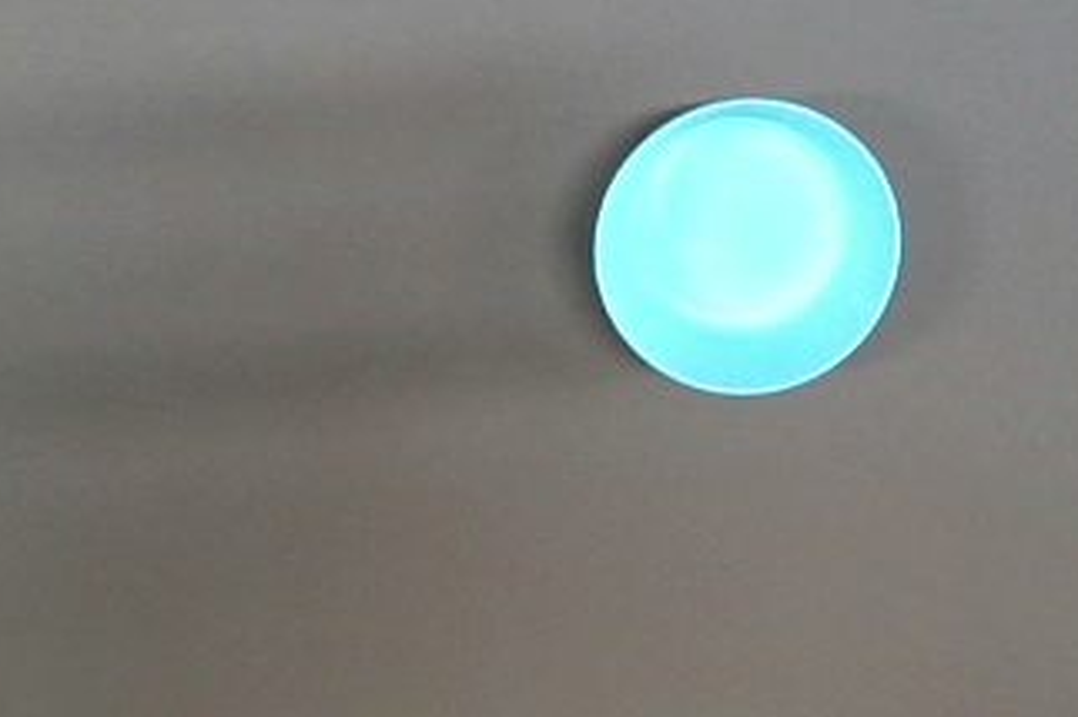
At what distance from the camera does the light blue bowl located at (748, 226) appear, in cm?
55 cm
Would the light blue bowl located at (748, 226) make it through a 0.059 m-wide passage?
no
